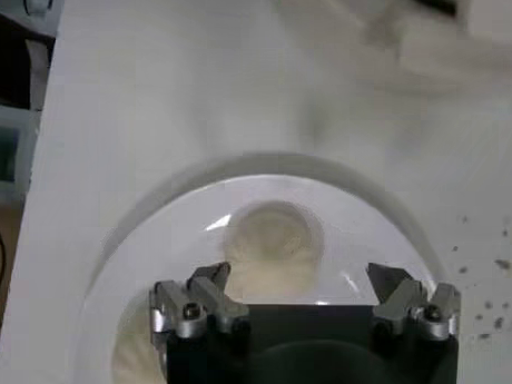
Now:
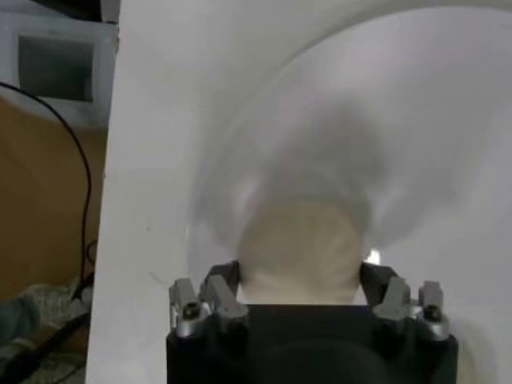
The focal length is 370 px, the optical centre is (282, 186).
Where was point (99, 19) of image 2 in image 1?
[28, 107]
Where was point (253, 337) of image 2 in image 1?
on the gripper
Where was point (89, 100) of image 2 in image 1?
[10, 180]
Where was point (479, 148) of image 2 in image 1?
[301, 264]
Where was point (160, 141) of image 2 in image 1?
[59, 261]
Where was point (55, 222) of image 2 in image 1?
out of view
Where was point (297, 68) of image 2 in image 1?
[165, 212]
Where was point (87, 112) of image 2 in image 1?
[6, 192]
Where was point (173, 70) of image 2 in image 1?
[73, 206]
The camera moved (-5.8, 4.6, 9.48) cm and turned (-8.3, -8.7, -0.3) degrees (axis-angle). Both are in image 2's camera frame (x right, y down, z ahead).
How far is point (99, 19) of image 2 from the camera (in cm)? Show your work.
Match in image 1: (28, 107)
Lens distortion: small
Without the rotation = (28, 107) rotated by (8.3, 8.7, 0.3) degrees = (96, 57)
Parallax in y = 57 - 19 = 38 px
Pixels from centre = 57 - 186 = -129 px
Depth = (focal length * move down - pixels from centre * move ahead) / parallax = (370 * 4.6 - (-129) * 9.48) / 38 = (1702 - (-1222.92)) / 38 = 2924.92 / 38 = 77.0 cm
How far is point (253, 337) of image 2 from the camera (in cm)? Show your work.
Match in image 1: it moves with the camera, so can't triangulate
Estimated depth: about 14.5 cm
